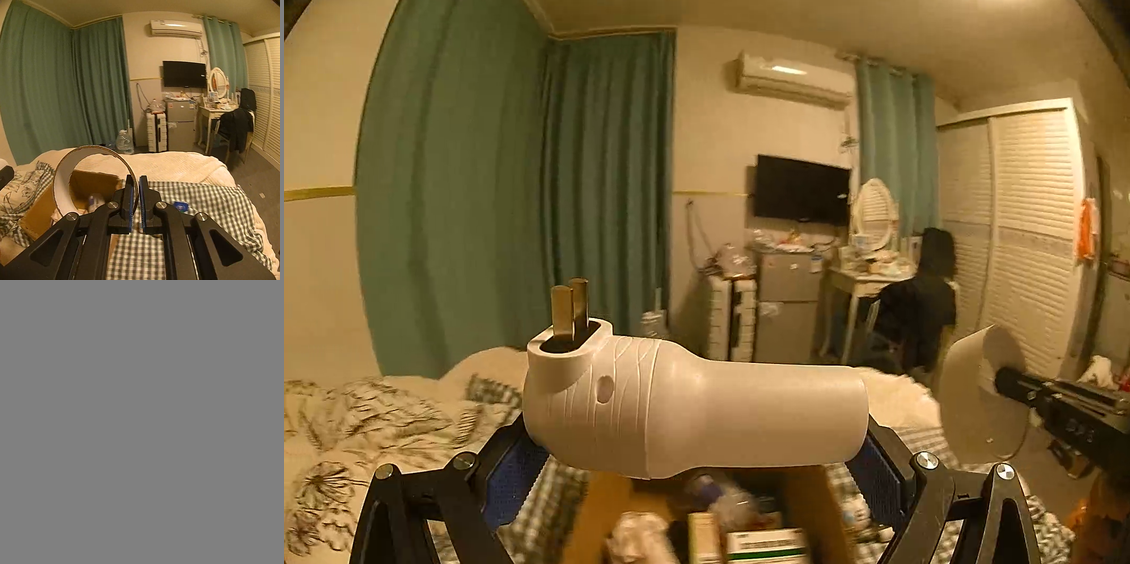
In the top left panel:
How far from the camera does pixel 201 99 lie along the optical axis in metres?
1.959

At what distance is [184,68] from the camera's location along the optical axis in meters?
1.806

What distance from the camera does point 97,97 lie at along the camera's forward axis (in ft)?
7.039

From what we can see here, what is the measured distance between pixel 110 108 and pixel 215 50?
2.157m

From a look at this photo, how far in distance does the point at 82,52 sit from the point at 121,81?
37.22 inches

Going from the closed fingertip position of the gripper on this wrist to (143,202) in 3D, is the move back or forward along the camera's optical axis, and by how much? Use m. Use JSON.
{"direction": "back", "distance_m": 0.044}

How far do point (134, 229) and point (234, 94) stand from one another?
8.310 ft

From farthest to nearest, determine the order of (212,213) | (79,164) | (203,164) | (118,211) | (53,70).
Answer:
(53,70)
(79,164)
(203,164)
(212,213)
(118,211)

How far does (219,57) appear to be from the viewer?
1663 millimetres

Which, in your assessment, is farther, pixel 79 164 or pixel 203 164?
pixel 79 164

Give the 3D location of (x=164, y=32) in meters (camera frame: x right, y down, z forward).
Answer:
(0.392, -1.697, 1.562)

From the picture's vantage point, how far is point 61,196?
0.398 feet

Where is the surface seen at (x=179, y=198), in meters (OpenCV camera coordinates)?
(0.140, 0.205, 0.427)

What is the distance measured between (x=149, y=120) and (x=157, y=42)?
133.8 centimetres

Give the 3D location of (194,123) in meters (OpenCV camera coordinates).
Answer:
(0.824, -0.256, 1.867)

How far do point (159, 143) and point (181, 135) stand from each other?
0.359 metres

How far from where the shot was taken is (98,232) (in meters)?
0.052

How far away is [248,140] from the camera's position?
46.93 inches

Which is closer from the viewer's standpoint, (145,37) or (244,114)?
(244,114)

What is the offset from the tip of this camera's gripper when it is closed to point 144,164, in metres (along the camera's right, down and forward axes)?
(0.024, 0.081, 0.520)

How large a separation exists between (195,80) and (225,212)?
2053 millimetres

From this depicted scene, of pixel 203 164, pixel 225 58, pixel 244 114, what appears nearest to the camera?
pixel 203 164

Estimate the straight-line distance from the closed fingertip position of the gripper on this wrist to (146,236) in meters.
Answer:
0.314

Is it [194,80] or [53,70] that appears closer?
[53,70]

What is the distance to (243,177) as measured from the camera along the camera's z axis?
1.256 meters

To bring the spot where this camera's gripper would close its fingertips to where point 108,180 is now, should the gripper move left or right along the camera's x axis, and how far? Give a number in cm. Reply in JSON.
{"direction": "left", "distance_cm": 9.5}

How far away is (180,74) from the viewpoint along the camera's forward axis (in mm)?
1850
